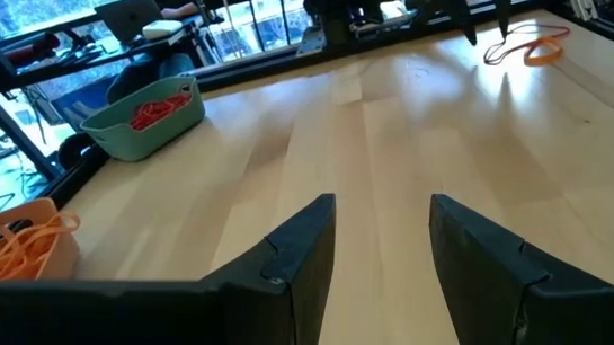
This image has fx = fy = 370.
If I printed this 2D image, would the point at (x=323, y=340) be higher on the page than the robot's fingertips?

no

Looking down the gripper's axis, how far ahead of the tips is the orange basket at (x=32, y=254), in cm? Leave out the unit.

15.8

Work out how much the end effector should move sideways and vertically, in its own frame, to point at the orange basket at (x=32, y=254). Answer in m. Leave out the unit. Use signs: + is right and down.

(-0.282, 0.135)

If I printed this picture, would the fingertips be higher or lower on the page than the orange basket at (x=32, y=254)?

higher

